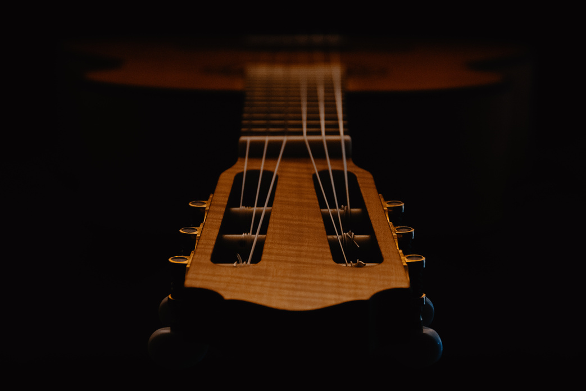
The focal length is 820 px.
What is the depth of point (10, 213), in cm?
70.1
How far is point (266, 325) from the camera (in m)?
0.25
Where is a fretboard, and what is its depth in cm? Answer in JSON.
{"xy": [286, 104], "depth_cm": 50.4}
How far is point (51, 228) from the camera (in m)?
0.67
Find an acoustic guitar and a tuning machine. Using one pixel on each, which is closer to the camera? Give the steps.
Acoustic guitar: pixel (295, 204), depth ≈ 32.2 cm
Tuning machine: pixel (416, 283), depth ≈ 27.5 cm
Compare the depths: 27.5 < 32.2
Closer: tuning machine
